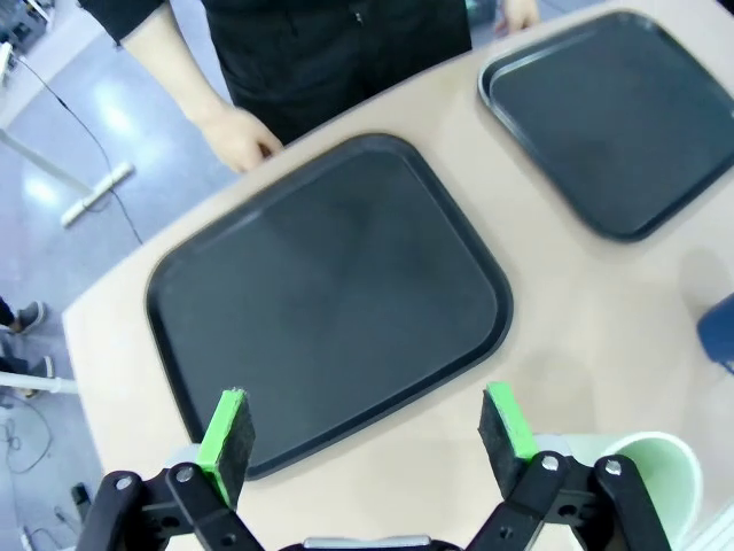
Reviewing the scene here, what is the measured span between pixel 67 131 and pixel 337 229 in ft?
8.178

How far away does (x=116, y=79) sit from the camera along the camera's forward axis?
1.942 m

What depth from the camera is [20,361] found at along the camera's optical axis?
1547 millimetres

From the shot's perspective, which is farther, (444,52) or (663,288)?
(444,52)

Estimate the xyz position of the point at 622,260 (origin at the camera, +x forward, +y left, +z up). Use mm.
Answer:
(362, -257, 24)

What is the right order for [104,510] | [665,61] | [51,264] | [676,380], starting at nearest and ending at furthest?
[104,510] → [676,380] → [665,61] → [51,264]

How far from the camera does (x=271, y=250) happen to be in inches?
16.86

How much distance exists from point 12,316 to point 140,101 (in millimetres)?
1290

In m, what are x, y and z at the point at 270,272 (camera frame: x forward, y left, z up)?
(0.422, 0.099, 0.012)

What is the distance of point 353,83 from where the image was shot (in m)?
0.532

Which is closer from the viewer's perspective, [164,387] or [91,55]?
[164,387]

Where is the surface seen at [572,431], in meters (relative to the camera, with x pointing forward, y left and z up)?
(0.333, -0.190, -0.135)

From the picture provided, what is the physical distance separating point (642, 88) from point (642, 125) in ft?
0.211

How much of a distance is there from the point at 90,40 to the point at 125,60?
2.328ft

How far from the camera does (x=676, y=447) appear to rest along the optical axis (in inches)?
6.96

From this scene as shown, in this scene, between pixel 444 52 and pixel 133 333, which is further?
pixel 444 52

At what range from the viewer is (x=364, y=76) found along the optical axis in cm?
52.8

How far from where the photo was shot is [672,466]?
18.4cm

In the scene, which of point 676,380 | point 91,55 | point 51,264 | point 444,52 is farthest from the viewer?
point 91,55

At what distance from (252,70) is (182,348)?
36.5 centimetres

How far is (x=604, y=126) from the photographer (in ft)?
1.299

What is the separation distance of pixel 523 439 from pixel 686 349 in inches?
14.11

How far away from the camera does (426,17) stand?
1.591 ft
